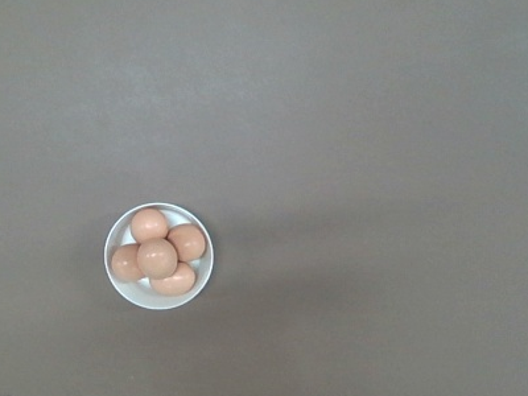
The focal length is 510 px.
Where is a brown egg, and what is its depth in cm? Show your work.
Location: (156, 252)
Opposite edges: (137, 259), (177, 259)
Size in pixels = 177 - 137 = 40 px
Actual size ~ 4.2 cm
Depth = focal length * actual size / size in pixels = 510 * 4.2 / 40 = 53.5 cm
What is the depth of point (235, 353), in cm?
62.6
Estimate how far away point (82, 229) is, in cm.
60.0
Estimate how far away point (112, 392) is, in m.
0.63
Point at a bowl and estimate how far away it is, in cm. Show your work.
Location: (136, 292)
Opposite edges: (104, 256), (213, 256)
Size in pixels = 213 - 104 = 109 px
Actual size ~ 12.0 cm
Depth = focal length * actual size / size in pixels = 510 * 12.0 / 109 = 56.1 cm
